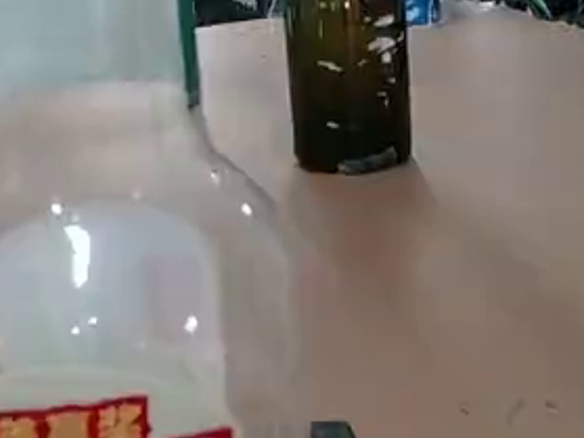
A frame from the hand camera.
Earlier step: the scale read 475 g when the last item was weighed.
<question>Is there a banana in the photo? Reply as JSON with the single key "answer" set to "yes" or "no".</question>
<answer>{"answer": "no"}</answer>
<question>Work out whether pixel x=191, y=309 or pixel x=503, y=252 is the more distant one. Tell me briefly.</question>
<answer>Pixel x=503, y=252 is the more distant one.</answer>
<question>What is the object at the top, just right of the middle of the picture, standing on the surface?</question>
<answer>It is a dark brownish-green bottle.</answer>
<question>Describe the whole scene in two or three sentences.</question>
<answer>A large clear bottle with a red and gold label fills the left foreground, standing on a pinkish-beige surface. Behind it, near the top, is a dark brownish-green bottle with pale scraps or worn marks on its side. Some cluttered, dark and colourful items can be glimpsed along the top edge.</answer>
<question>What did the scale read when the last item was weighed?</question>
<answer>475 g</answer>
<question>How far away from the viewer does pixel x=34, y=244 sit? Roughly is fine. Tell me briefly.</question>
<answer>About 91 mm.</answer>
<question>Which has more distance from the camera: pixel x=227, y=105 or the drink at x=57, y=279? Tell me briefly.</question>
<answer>It would be pixel x=227, y=105.</answer>
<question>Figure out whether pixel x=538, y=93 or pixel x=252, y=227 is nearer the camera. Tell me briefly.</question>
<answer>It looks like pixel x=252, y=227 is nearer.</answer>
